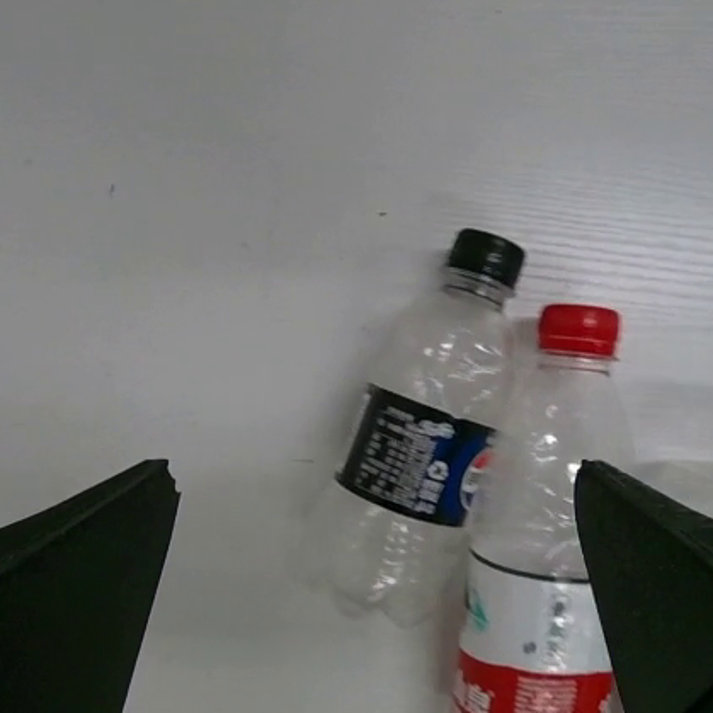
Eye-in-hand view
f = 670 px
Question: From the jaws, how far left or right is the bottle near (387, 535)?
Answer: 0.2 cm to the right.

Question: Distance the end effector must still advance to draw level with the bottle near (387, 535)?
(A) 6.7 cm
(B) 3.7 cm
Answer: (B)

